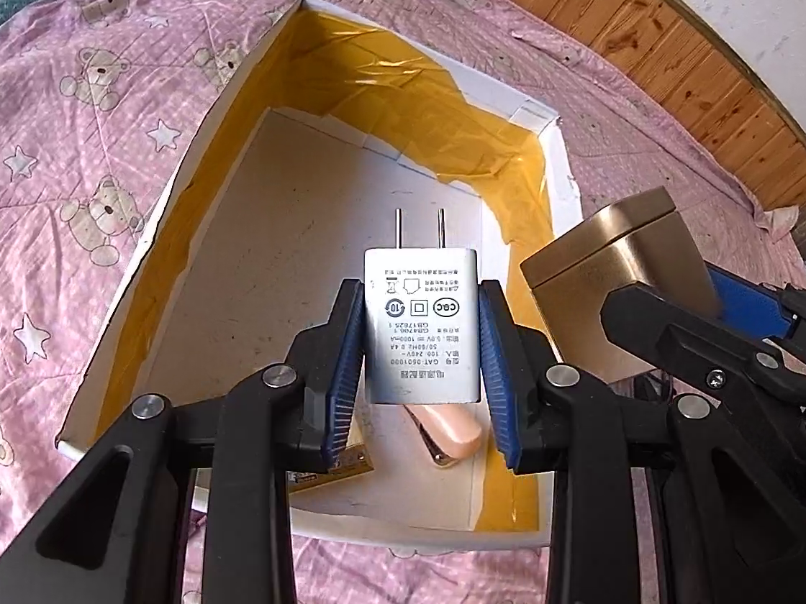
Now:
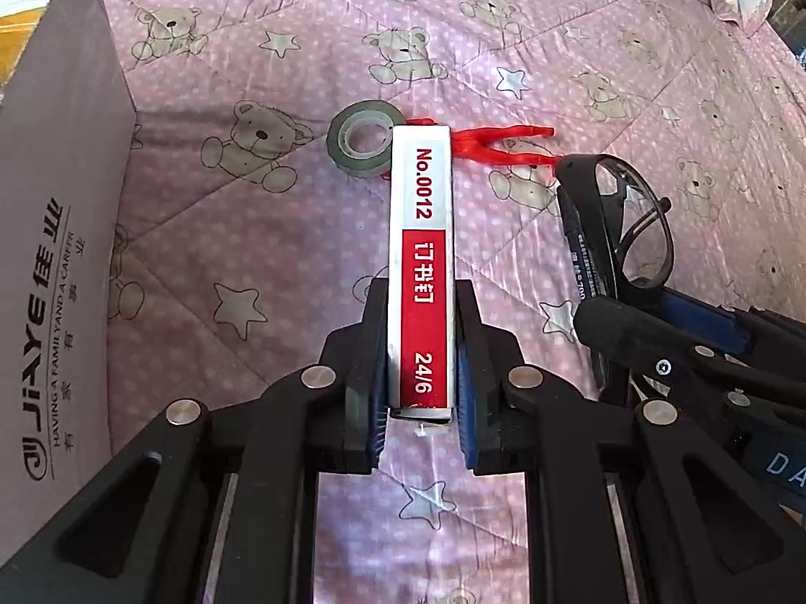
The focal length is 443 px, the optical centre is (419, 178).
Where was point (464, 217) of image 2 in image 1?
hidden
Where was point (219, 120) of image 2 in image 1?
hidden
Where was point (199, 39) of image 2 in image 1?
hidden
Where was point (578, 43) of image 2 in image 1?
hidden
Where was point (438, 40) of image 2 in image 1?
hidden
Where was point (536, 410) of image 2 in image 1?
on the gripper
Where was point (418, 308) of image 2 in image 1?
moved
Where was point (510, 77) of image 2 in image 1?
hidden
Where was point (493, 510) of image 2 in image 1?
hidden
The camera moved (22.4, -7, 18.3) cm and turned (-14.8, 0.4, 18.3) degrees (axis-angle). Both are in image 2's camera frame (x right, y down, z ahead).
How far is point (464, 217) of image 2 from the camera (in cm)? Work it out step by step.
Same point in image 1: hidden, so can't triangulate
Depth by eye ~ 26.4 cm
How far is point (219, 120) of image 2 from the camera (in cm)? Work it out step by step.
Same point in image 1: hidden, so can't triangulate
Depth by eye ~ 25.3 cm
